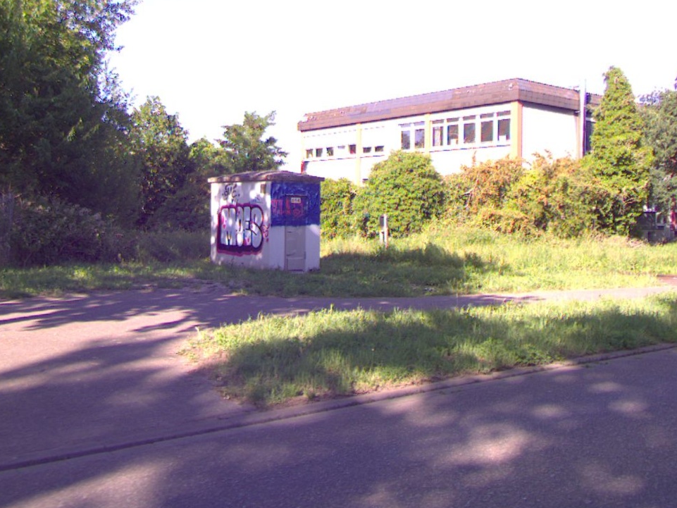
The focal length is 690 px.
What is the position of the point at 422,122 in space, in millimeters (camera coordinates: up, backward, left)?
(7851, -43867, -5077)

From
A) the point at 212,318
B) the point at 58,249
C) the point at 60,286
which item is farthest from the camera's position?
the point at 58,249

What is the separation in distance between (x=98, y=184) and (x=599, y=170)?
22.6m

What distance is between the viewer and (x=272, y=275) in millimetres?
14082

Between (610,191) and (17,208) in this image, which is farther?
(610,191)

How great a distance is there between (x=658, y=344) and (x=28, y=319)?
7.60m

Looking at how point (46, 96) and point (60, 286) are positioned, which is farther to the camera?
point (46, 96)

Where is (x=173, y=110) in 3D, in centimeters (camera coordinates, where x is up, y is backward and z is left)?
(1159, -5675, 1388)

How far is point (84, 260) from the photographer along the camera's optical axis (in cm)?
1655

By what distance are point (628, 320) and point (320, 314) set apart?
3954 millimetres

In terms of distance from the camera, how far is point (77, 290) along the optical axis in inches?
440

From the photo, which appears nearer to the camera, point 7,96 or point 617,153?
point 7,96

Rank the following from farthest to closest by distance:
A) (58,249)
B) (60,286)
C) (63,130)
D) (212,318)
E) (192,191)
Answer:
1. (192,191)
2. (63,130)
3. (58,249)
4. (60,286)
5. (212,318)

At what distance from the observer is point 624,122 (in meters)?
32.9

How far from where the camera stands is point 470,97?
41.0m

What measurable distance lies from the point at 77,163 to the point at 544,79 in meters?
30.1

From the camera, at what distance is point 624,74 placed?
1296 inches

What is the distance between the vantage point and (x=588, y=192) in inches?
1265

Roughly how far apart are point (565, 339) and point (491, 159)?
85.0 feet

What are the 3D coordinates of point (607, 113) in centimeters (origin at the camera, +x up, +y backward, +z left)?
(610, -3264, -1182)

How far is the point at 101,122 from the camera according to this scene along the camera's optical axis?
23.0m

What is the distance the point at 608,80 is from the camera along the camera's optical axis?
32.7m

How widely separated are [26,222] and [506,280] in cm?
1171
